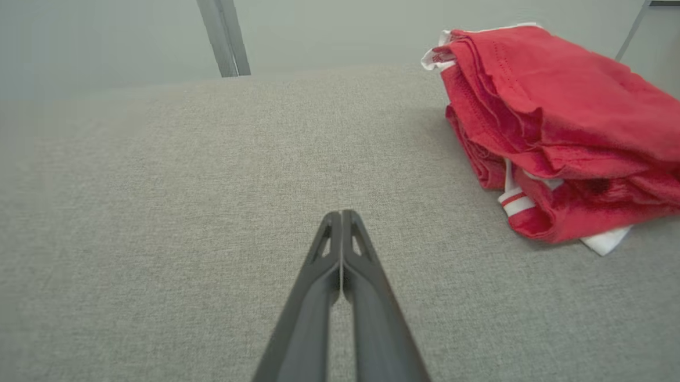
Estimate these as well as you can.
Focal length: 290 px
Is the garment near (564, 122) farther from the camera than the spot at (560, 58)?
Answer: no
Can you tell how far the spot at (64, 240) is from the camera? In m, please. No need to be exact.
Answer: 0.18m
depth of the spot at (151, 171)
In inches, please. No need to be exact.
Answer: 9in
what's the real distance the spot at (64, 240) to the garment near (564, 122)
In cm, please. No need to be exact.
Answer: 32cm
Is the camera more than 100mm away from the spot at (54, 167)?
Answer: yes
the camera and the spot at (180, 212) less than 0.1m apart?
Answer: no
